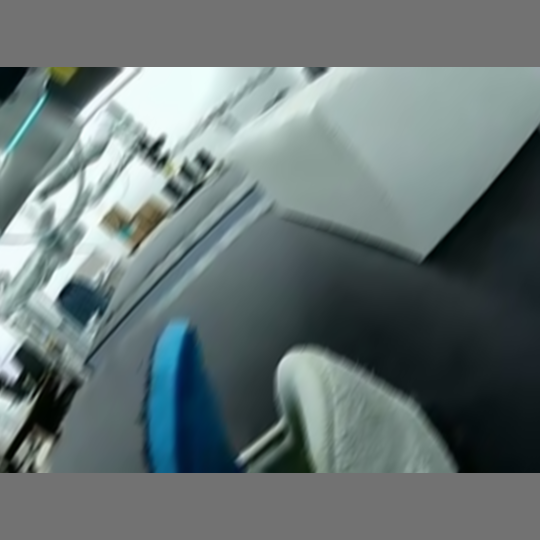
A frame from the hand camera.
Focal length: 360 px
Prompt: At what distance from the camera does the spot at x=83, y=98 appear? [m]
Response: roughly 3.67 meters

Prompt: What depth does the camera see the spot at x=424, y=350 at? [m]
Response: roughly 0.20 meters

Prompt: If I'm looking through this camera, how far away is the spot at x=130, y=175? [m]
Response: roughly 3.94 meters

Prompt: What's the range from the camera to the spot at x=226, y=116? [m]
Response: roughly 3.81 meters

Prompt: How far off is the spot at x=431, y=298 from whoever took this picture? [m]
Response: roughly 0.23 meters

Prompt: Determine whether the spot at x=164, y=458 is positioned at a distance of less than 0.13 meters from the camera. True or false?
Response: true

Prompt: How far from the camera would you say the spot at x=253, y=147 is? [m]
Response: roughly 0.40 meters

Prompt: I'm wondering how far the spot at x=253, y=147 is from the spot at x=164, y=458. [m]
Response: roughly 0.38 meters

